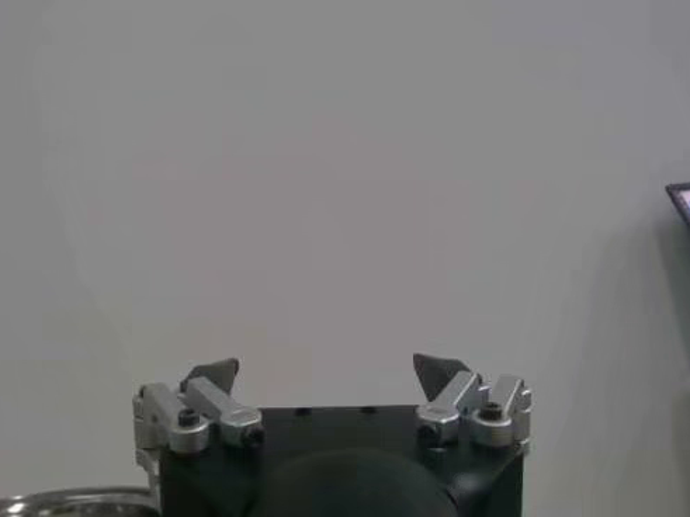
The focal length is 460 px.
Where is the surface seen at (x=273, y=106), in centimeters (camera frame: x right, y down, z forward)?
(-10.5, -22.0, 66.7)

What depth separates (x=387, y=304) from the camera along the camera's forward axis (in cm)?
64.2

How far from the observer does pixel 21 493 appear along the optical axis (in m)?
0.552

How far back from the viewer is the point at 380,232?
0.657 metres

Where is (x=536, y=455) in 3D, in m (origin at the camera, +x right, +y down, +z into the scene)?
(0.254, 0.264, 0.627)

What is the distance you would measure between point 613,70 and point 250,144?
0.571m

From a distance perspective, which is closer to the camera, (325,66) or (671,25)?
(325,66)

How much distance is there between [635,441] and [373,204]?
1.586 feet

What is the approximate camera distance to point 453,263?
664 millimetres

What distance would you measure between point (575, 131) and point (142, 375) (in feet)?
2.350

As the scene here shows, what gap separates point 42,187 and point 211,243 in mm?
247

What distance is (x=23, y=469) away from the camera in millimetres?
557

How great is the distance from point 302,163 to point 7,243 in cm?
41.9

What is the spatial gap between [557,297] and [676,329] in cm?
18.0

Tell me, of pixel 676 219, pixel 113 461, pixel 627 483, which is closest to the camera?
pixel 113 461

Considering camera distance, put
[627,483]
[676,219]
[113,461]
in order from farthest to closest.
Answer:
1. [676,219]
2. [627,483]
3. [113,461]

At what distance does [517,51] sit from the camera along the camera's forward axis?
72.8 cm

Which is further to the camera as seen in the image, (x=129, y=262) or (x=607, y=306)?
(x=607, y=306)

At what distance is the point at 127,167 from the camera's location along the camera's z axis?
628 mm

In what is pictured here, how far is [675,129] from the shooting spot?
0.743 m

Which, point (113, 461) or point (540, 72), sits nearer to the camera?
point (113, 461)

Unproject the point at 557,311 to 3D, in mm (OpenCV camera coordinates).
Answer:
(298, 75, 670)

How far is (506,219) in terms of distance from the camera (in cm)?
68.5
